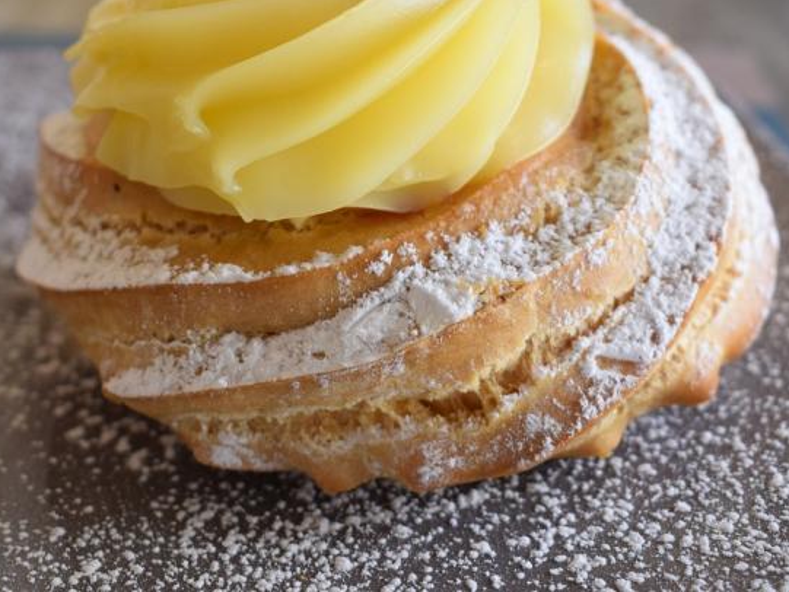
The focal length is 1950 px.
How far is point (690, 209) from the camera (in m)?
0.251
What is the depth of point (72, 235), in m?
0.257
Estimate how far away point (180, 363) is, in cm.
24.2
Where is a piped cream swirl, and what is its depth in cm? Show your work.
Position in the image: (331, 60)
Edge pixels: (73, 78), (589, 43)
Apparent size = √((589 − 73)² + (78 − 43)²) = 517 px
Physical size ≈ 6.3 cm
Distance = focal length × physical size / apparent size = 1950 × 6.3 / 517 = 23.8 cm
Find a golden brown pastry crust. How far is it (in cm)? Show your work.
Position in the image: (428, 374)
Edge pixels: (78, 333), (772, 269)
Apparent size = √((772 − 78)² + (333 − 269)²) = 697 px
Physical size ≈ 8.6 cm
Distance = focal length × physical size / apparent size = 1950 × 8.6 / 697 = 24.1 cm
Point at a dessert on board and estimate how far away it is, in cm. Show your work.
Position in the image: (391, 191)
Edge pixels: (53, 115), (770, 285)
Apparent size = √((770 − 53)² + (285 − 115)²) = 737 px
Physical size ≈ 9.1 cm
Distance = focal length × physical size / apparent size = 1950 × 9.1 / 737 = 24.1 cm
